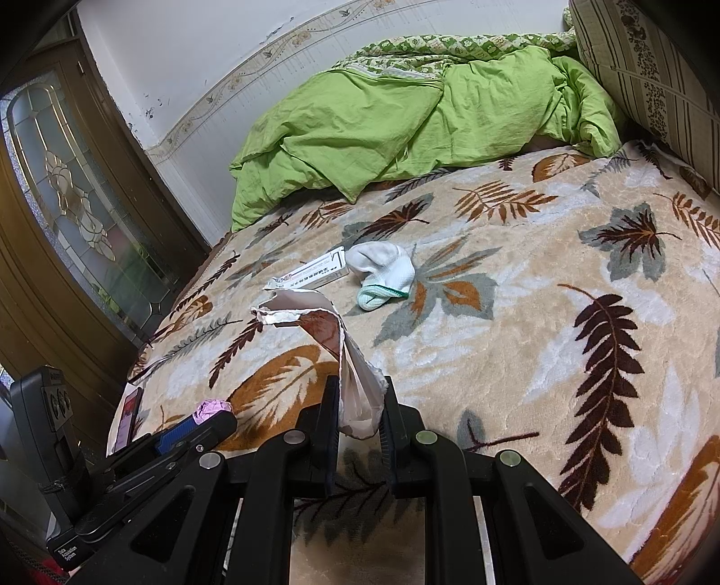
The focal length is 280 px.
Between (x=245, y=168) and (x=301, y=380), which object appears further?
(x=245, y=168)

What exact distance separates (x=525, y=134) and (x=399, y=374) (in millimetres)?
544

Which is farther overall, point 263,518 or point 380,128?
point 380,128

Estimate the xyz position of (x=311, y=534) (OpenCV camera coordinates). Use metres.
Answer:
(-0.030, 0.152, 0.141)

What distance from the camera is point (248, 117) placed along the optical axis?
2.560 feet

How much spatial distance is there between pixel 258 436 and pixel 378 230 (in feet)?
1.068

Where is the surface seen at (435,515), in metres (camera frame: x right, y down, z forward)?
(0.017, 0.043, 0.044)

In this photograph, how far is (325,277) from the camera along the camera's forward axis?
1.171ft

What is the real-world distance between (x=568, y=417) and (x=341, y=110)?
0.636 m

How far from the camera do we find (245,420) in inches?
9.39

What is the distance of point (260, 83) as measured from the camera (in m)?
0.683

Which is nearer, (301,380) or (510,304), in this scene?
(510,304)

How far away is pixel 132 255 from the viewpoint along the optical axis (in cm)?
79.7

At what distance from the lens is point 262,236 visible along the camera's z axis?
64.3cm

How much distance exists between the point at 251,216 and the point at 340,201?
327 mm

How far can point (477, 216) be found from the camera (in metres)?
0.328

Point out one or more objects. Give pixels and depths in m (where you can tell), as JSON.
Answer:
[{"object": "phone", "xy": [128, 416], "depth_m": 0.337}, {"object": "wooden glass door", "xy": [67, 203]}]

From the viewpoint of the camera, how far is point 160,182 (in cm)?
88.9
